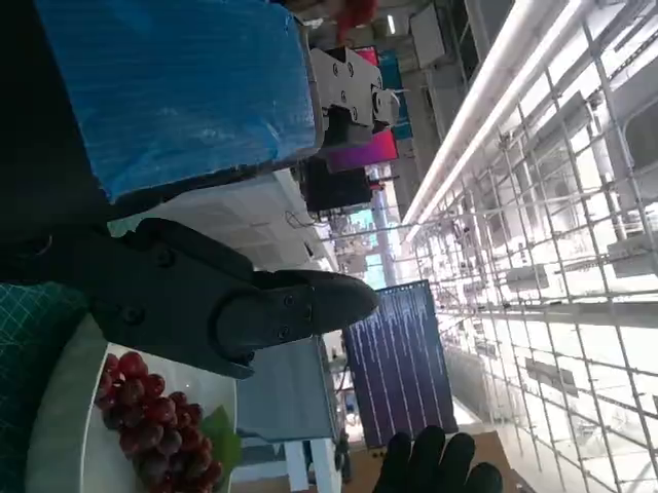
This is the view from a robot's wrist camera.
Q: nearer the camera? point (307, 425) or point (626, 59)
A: point (307, 425)
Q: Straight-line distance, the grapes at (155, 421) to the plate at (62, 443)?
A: 0.10 m
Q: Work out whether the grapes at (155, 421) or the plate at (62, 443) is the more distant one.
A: the grapes
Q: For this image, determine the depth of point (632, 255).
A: 2.89 m
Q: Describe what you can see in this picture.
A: A dark gripper is beside a bunch of red grapes in a white dish, with a blue-covered part above it and a brightly lit room with a wire grid in the background.
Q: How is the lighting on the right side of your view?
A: Very bright and overexposed
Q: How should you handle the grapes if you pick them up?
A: Grip them gently, ideally by the stem, so they don't get crushed.
